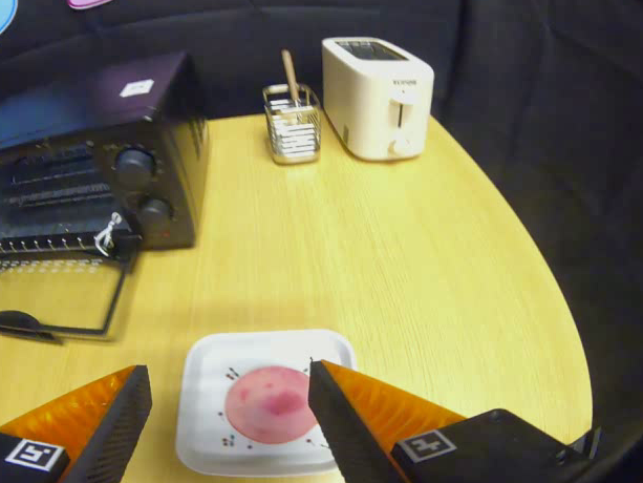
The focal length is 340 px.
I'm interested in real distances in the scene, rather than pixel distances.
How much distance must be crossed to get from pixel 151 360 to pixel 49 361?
128 mm

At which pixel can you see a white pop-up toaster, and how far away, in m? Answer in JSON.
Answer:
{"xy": [378, 100], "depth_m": 0.426}

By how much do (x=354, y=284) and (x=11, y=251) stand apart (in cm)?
43.9

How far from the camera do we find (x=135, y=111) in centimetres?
25.2

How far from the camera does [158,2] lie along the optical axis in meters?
0.46

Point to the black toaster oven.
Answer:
[84, 151]

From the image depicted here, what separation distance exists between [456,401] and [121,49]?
84.5 cm

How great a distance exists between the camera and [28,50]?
0.41m

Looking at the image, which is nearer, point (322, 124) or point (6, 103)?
point (6, 103)

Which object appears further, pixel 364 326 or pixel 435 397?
pixel 364 326

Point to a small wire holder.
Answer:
[293,123]

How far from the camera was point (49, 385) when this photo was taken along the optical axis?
9.71 inches

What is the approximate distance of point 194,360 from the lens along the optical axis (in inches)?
11.30

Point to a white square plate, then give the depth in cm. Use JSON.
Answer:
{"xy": [205, 446], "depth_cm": 23.3}

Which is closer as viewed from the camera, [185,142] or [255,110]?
[185,142]

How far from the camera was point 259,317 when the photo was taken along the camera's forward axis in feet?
1.08

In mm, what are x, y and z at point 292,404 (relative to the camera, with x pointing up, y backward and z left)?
(-161, -266, 16)

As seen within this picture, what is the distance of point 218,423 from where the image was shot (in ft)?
0.82

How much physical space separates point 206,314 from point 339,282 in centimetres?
14.3

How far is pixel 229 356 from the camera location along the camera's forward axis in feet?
0.97

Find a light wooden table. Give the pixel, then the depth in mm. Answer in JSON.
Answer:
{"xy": [388, 257], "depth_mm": 386}

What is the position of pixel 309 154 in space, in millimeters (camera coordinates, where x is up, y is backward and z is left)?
(147, -498, 13)

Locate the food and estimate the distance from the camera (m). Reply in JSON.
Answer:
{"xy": [271, 404], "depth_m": 0.265}
